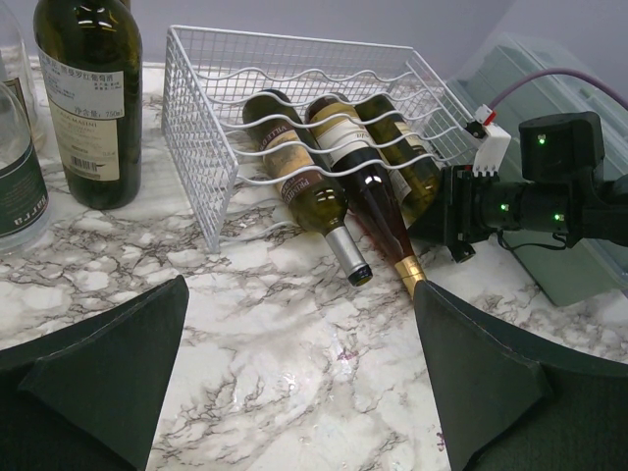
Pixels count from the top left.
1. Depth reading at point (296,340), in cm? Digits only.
42.0
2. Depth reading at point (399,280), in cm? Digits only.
52.0
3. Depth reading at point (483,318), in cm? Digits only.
10.2
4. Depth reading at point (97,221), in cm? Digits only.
41.3
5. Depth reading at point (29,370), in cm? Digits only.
6.8
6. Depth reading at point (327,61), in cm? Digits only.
71.7
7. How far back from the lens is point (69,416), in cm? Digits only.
7.9
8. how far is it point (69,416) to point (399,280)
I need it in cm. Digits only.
47.0
